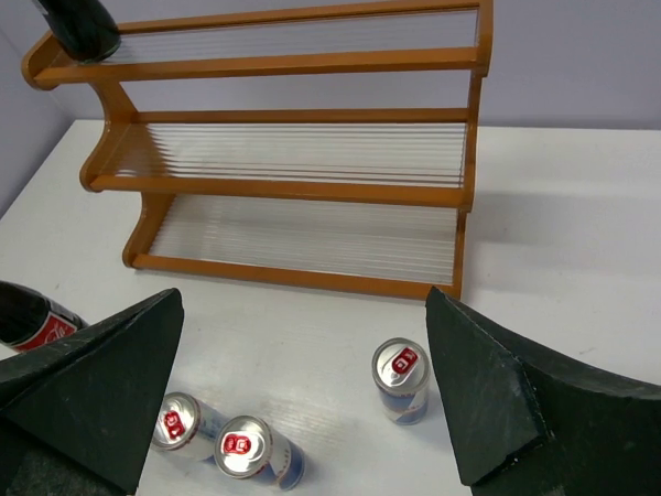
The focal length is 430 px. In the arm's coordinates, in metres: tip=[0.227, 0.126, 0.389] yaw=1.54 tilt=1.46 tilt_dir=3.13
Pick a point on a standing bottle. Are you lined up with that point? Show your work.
Standing bottle: at (17, 316)
Where the gripper would land if lowered vertically: (389, 459)
Error right in the picture ≈ -0.343 m
Error up in the picture ≈ 0.110 m
Picture right, in the arm's axes = (cos(yaw), sin(yaw)) = (cos(1.54), sin(1.54)) = (0.031, 1.000)
Picture up, in the arm's axes = (-sin(yaw), cos(yaw)) = (-1.000, 0.031)
Move = error right × picture right + error up × picture up = -0.343 × (0.031, 1.000) + 0.110 × (-1.000, 0.031) = (-0.121, -0.340) m
Goal = tip + move = (0.227, 0.126) + (-0.121, -0.340) = (0.106, -0.214) m
Distance to move = √((-0.121)² + (-0.340)²) = 0.361 m
Lined up (within 0.02 m)? 0.361 ≥ 0.02, so no
